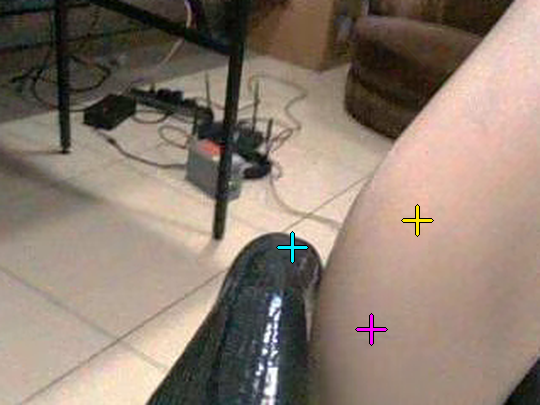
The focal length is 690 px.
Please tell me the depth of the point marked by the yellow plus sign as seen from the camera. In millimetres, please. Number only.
63
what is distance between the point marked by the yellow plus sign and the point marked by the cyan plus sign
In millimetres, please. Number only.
24
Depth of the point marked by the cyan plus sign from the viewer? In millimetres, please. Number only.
84
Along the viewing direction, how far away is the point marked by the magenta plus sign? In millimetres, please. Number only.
66
